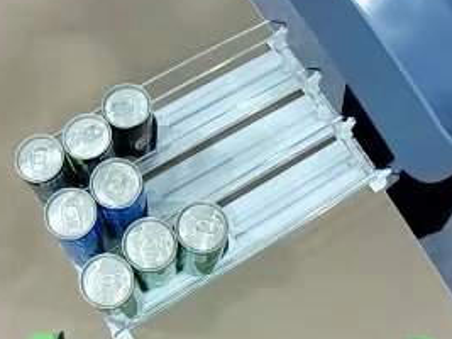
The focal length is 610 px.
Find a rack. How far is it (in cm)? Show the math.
Pixel: (254, 141)
Edges: (144, 83), (251, 256)
Size in the image = √((251 - 144)² + (256 - 83)²) = 203 px
True size ≈ 26.1 cm
Distance from the camera = focal length · true size / size in the image = 610 · 26.1 / 203 = 78.4 cm
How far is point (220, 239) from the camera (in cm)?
57.4
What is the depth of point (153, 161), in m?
0.74
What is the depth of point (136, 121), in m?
0.63
